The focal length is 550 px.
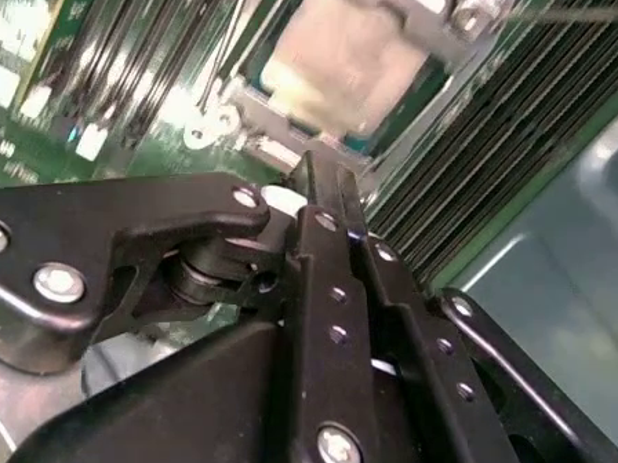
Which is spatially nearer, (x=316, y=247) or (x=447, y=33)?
(x=316, y=247)

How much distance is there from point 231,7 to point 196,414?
0.14 metres

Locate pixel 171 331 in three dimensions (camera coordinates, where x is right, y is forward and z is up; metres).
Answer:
(-0.060, 0.236, -0.044)

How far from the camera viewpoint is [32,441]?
0.05 metres

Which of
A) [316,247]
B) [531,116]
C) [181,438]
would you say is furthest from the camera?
[531,116]

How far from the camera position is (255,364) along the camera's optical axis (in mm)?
79

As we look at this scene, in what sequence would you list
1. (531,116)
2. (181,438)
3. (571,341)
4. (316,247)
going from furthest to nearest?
(531,116) → (571,341) → (316,247) → (181,438)

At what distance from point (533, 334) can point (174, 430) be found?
15.1cm

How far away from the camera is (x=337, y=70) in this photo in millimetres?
175

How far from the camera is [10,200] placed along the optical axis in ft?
0.25

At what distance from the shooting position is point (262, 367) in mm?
79

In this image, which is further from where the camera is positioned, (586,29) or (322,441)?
(586,29)

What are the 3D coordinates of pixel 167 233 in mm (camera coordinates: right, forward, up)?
(-25, 94, 0)

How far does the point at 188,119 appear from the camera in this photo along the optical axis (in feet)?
0.61

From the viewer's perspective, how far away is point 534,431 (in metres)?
0.10

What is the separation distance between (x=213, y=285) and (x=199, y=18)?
9.9cm

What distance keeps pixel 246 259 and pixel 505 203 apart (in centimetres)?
13.0

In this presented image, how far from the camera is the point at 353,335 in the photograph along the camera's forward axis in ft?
0.28

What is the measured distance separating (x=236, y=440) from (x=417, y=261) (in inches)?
6.44

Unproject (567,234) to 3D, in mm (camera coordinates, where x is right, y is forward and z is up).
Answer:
(88, 192, -1)

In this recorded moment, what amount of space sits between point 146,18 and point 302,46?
0.05 meters

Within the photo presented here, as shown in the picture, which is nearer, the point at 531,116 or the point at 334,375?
the point at 334,375

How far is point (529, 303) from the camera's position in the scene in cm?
19.2
